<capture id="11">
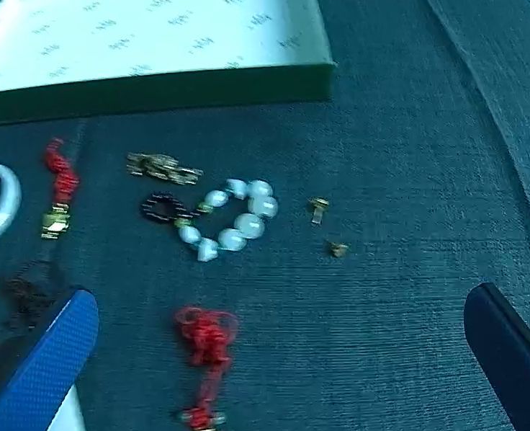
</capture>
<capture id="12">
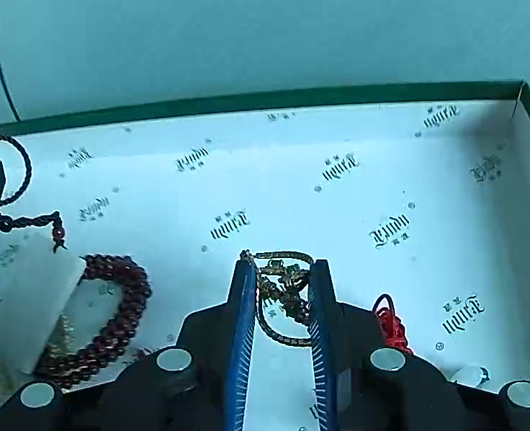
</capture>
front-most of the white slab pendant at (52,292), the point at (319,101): the white slab pendant at (52,292)
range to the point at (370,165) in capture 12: 20.9 cm
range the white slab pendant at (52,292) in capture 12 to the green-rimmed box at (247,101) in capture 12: 12.5 cm
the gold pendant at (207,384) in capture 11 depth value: 20.7 cm
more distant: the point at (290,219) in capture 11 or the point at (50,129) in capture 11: the point at (50,129) in capture 11
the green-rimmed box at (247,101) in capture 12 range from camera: 20.8 cm
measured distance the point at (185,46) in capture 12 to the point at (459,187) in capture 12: 16.3 cm
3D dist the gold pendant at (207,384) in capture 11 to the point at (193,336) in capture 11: 2.5 cm
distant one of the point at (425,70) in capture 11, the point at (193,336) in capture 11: the point at (425,70) in capture 11
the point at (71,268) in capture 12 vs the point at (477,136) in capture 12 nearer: the point at (71,268) in capture 12
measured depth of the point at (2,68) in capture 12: 25.3 cm
